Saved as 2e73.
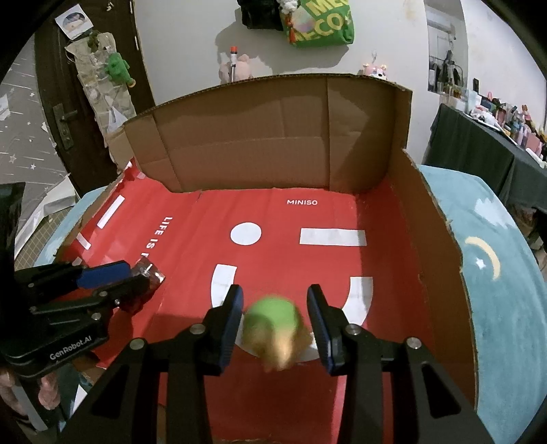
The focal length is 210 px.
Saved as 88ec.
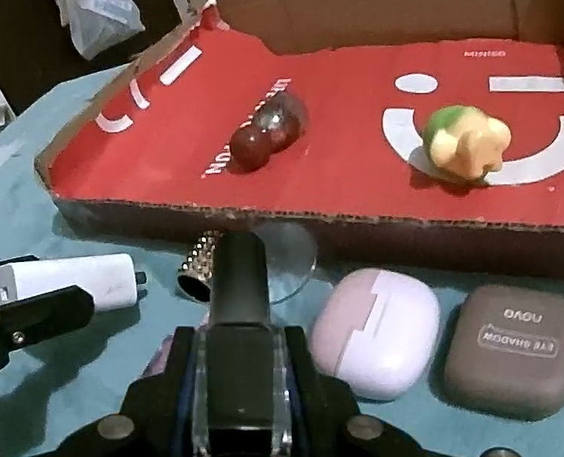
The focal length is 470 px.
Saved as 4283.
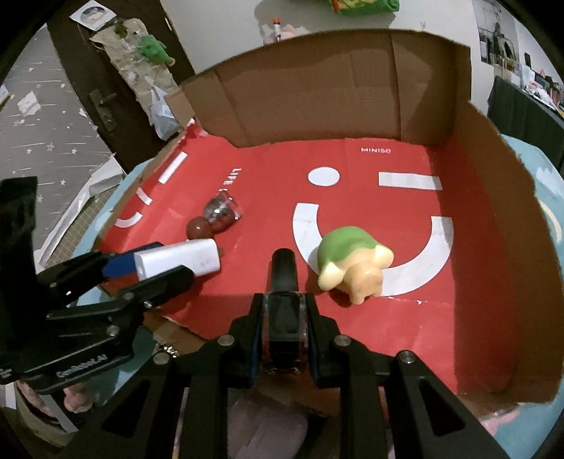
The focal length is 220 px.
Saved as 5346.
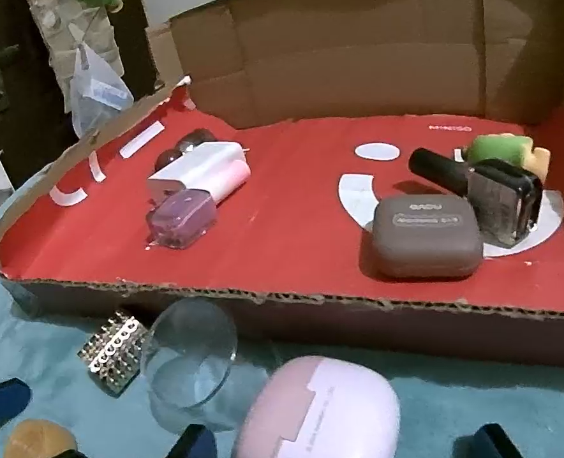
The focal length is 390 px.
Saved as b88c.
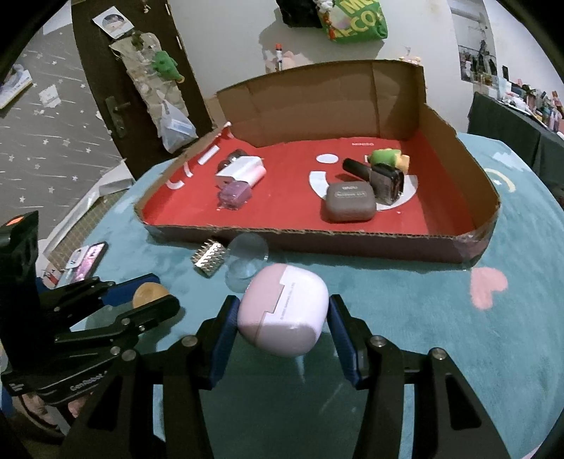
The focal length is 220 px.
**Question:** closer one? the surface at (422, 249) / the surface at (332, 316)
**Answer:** surface at (332, 316)

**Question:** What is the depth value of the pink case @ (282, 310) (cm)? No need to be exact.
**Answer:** 10

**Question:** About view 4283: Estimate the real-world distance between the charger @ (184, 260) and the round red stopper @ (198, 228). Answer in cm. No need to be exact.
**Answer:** 5

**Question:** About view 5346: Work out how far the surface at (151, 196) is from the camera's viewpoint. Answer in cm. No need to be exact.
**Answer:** 28

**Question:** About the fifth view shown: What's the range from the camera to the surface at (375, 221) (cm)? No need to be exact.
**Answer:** 19

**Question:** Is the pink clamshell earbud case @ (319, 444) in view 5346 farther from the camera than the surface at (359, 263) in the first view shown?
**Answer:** No

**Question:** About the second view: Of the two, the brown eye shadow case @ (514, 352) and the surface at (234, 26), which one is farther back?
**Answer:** surface at (234, 26)

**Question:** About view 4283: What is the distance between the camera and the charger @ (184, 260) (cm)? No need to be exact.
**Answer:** 14

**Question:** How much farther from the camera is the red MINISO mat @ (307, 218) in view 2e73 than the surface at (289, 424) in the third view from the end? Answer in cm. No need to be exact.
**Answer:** 14

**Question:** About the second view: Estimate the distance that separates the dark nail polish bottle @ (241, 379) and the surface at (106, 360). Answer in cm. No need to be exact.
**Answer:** 14

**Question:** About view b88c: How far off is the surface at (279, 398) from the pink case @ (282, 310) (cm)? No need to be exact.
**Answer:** 7

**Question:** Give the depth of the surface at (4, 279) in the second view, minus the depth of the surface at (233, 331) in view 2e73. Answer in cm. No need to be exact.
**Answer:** 9

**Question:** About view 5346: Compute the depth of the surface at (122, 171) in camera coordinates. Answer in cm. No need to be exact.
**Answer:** 30

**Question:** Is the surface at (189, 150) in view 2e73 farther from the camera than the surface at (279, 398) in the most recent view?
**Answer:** Yes

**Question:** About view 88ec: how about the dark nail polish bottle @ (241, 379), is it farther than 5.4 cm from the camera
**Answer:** Yes

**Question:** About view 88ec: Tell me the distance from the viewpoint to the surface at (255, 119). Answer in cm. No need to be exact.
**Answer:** 29

